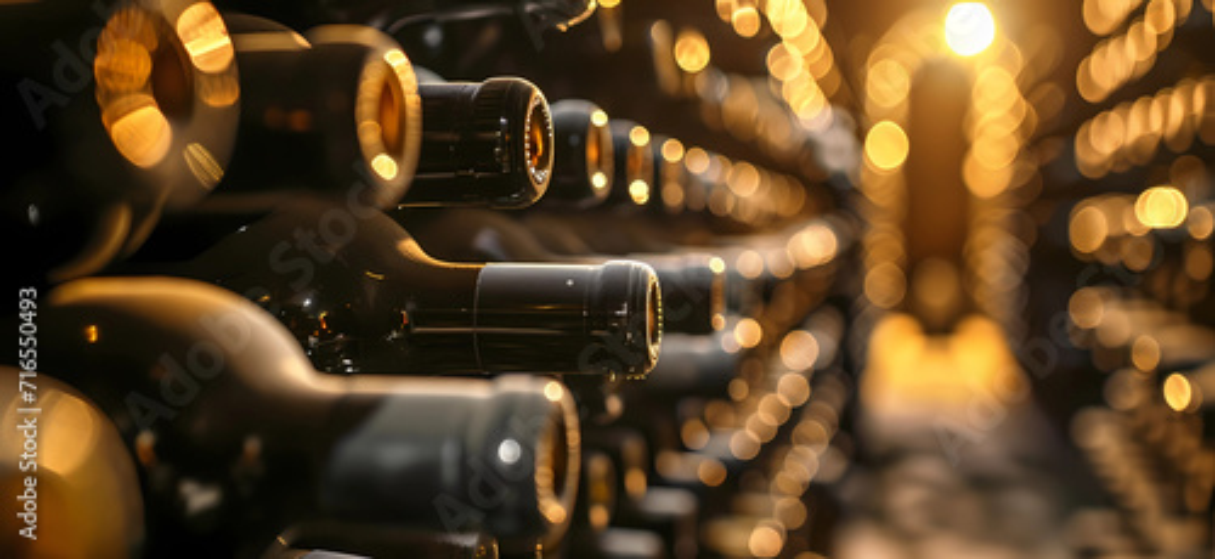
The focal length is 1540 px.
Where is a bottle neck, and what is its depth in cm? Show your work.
Position in the image: (321, 115)
Edge pixels: (241, 78), (416, 156)
Size in the image = sqrt((416 - 241)**2 + (156 - 78)**2) = 192 px
Real size ~ 3.7 cm
Distance from the camera = focal length * real size / size in the image = 1540 * 3.7 / 192 = 29.7 cm
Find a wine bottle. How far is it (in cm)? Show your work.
Position in the image: (297, 424)
Edge pixels: (40, 356), (574, 492)
Size in the image = sqrt((574 - 40)**2 + (492 - 356)**2) = 551 px
Real size ~ 10.3 cm
Distance from the camera = focal length * real size / size in the image = 1540 * 10.3 / 551 = 28.8 cm
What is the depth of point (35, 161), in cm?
24.8
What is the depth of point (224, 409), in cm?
29.7
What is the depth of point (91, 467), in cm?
25.3
